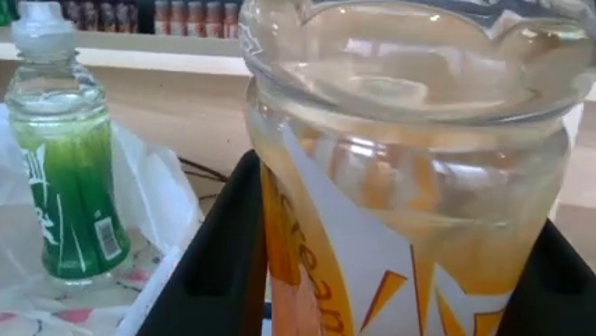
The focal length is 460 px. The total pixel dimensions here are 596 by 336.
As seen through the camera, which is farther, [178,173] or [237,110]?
[237,110]

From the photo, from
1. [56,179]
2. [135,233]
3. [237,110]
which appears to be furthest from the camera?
[237,110]

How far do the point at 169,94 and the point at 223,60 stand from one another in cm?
18.3

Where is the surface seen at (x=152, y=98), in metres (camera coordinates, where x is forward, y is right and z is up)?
(0.631, -0.193, 0.093)

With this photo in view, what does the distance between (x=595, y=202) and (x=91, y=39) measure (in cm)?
62.9

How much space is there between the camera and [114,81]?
63.5cm

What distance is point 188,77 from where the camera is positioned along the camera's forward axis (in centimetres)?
60.7

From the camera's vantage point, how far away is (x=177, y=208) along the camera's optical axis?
1.356 feet

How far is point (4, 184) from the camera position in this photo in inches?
18.56

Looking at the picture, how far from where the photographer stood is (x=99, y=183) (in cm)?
39.4

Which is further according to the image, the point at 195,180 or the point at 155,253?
the point at 195,180

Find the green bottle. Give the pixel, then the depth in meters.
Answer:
[63, 149], 0.364 meters

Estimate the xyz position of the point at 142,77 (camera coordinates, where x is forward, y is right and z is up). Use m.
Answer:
(0.622, -0.203, 0.119)

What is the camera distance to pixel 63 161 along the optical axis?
368 mm

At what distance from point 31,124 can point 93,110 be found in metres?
0.043

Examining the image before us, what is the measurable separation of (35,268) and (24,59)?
0.651 feet

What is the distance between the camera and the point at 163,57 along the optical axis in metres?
0.481

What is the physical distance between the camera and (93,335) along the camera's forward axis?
1.177 feet
